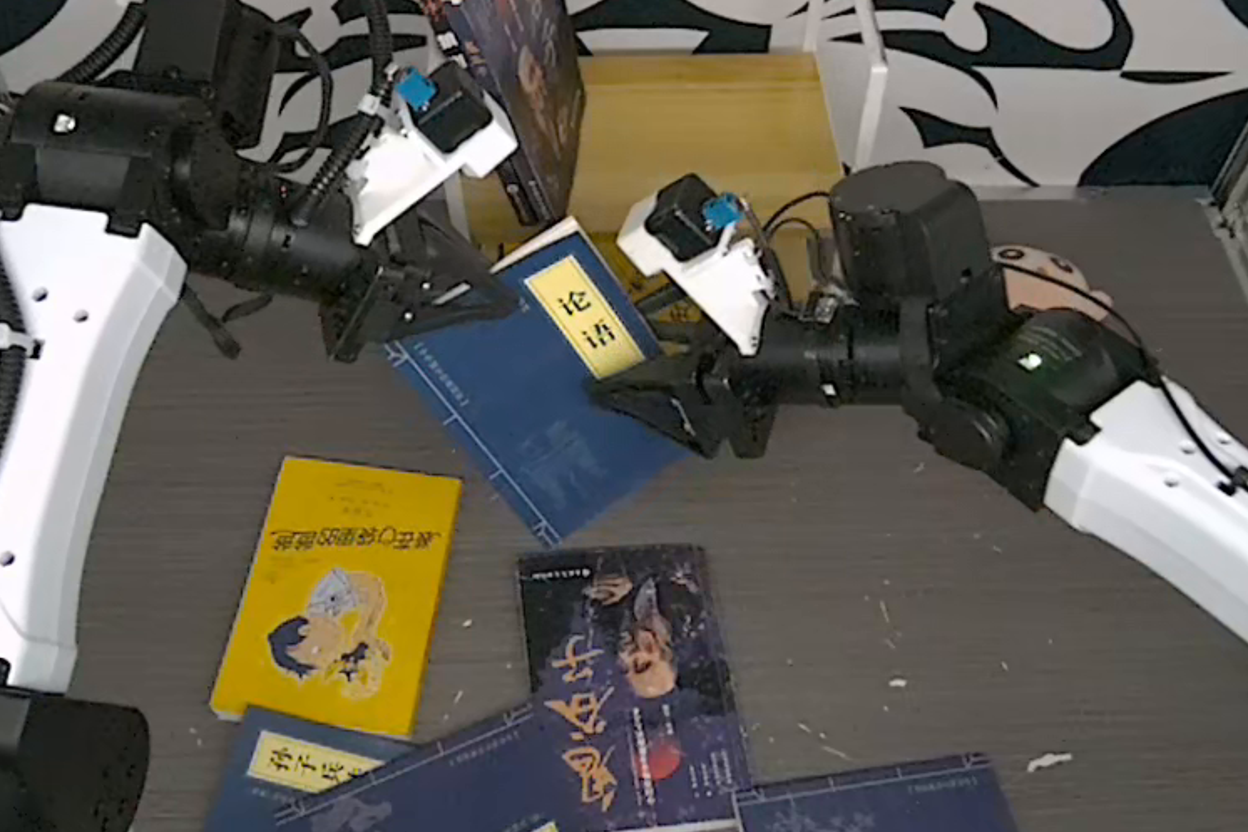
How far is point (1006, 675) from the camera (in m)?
0.932
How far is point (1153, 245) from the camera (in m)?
1.253
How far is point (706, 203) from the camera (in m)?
0.624
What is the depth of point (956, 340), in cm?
59.5
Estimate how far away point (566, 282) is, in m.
0.692
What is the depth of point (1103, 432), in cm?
53.6
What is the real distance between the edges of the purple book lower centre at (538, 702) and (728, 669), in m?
0.140
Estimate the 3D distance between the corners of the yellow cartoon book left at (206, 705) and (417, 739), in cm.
15.1
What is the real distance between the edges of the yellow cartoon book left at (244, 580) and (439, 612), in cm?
14.9
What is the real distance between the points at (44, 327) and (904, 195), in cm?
37.2
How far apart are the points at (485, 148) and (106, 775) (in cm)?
31.8
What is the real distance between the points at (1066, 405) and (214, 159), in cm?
38.1
